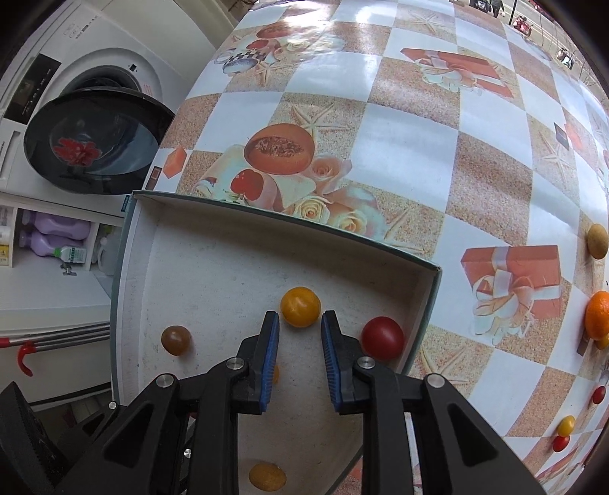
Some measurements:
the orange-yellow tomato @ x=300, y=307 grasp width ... 2.2 cm
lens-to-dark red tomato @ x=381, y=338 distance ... 10.5 cm
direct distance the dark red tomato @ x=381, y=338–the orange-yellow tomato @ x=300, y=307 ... 4.5 cm
